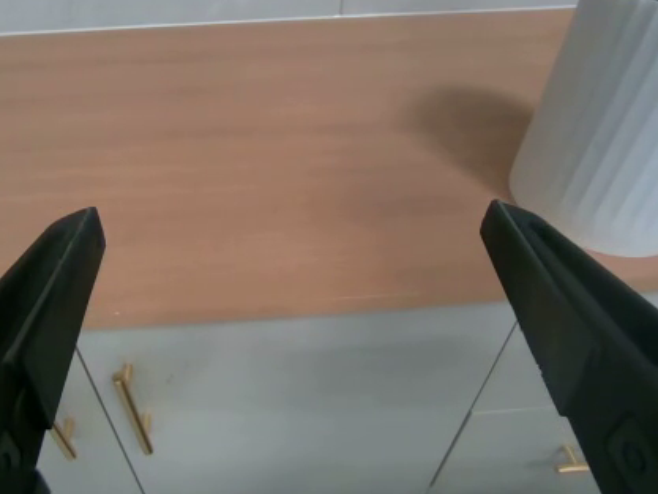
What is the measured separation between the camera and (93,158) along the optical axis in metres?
0.50

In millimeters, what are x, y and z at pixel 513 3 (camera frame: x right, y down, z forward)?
(298, -398, 875)

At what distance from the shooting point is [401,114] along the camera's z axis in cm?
61.6

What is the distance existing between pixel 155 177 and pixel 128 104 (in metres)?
0.15

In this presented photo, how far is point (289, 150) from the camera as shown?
541 millimetres

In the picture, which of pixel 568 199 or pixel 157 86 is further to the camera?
pixel 157 86

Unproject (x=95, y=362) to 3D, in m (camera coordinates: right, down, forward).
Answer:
(-0.204, 0.101, 0.421)

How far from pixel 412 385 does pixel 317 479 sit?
32.2cm

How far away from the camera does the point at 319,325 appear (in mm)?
419

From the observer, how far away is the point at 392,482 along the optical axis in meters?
0.85

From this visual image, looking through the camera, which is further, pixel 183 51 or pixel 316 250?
pixel 183 51

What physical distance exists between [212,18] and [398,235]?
53.0cm

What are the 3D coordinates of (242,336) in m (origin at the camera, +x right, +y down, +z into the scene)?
(-0.073, 0.074, 0.416)

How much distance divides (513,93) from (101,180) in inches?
20.06

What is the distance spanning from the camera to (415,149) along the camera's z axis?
567mm

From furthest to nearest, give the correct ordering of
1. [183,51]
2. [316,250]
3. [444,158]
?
[183,51] > [444,158] > [316,250]

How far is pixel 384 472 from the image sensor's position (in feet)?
2.63

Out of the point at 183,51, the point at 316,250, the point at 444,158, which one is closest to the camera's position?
the point at 316,250

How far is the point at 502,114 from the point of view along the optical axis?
0.63 metres

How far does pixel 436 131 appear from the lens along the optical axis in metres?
0.59

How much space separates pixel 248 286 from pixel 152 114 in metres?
0.28

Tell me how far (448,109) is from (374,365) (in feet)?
1.06
